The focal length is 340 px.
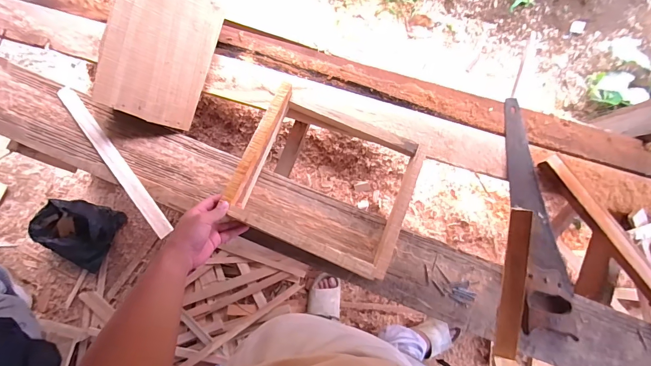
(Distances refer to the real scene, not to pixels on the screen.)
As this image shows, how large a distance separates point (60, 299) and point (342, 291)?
1062 millimetres

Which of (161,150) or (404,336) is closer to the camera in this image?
(161,150)

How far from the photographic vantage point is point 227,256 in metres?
1.303

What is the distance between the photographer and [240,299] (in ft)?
4.219

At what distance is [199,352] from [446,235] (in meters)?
0.979

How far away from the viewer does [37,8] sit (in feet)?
2.496

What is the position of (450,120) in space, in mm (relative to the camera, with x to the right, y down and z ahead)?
(285, -143, 785)

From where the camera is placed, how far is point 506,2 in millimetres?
2105

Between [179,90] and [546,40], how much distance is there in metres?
2.356

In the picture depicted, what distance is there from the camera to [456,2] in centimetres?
211.0

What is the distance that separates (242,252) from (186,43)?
0.827 meters

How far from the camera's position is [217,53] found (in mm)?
785

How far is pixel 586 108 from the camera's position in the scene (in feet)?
6.693

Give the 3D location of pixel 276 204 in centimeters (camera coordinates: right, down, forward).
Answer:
(-10.4, 4.7, 73.0)

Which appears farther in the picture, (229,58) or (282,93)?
(229,58)

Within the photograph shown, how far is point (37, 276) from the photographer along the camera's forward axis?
1.301 m

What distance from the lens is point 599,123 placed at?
3.148 ft

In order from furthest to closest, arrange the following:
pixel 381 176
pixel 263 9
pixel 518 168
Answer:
1. pixel 263 9
2. pixel 381 176
3. pixel 518 168

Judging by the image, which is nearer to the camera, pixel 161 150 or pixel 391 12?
pixel 161 150

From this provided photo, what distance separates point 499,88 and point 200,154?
74.59 inches

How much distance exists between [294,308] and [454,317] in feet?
2.433

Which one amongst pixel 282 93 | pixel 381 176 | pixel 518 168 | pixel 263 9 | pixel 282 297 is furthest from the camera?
pixel 263 9

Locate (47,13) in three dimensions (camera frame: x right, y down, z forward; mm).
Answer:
(-621, -379, 762)
